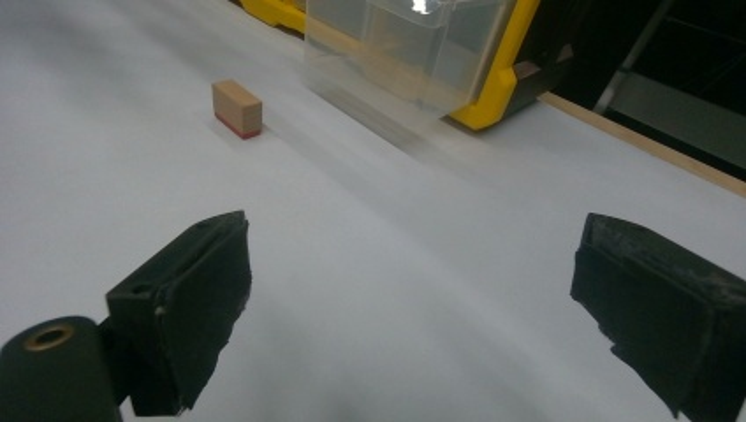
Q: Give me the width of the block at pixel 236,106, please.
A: ~4 cm
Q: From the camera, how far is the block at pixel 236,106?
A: ~24 cm
